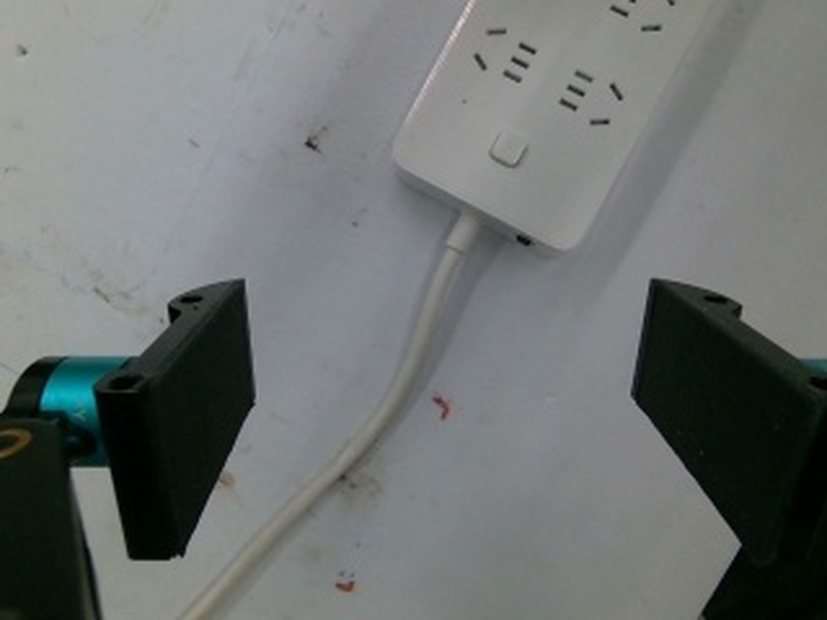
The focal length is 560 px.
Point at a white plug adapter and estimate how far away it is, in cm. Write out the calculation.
Position in the image: (554, 71)
Edge pixels: (452, 33), (640, 135)
Apparent span = √((640 − 452)² + (135 − 33)²) = 214 px
True span ≈ 8.6 cm
Depth = focal length × true span / apparent span = 560 × 8.6 / 214 = 22.5 cm
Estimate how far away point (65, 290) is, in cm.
27.2
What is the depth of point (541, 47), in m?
0.223
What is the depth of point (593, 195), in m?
0.222
